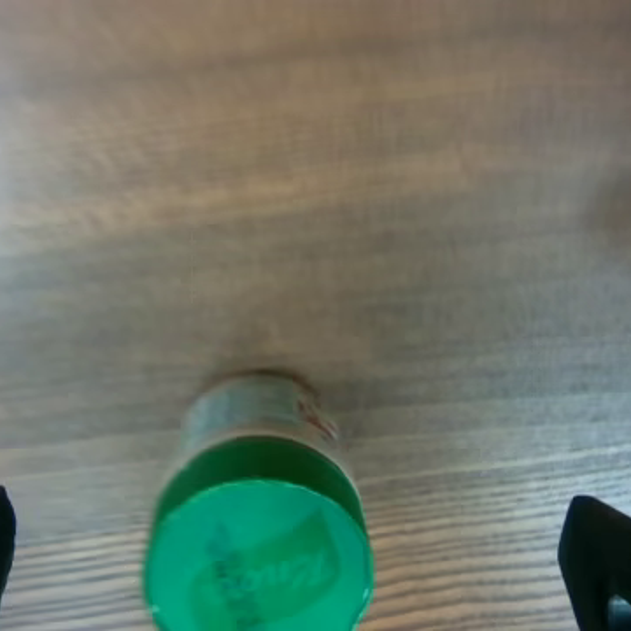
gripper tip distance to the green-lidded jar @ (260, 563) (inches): 2.6
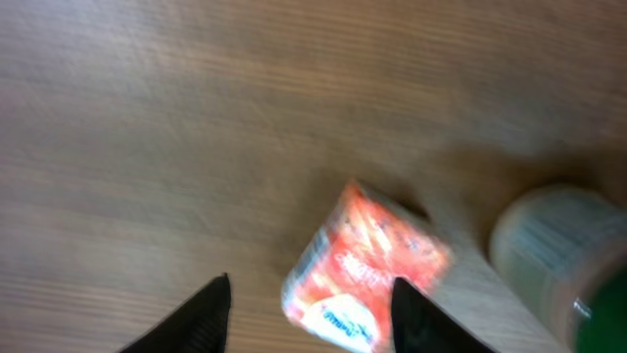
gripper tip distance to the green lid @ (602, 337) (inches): 4.2
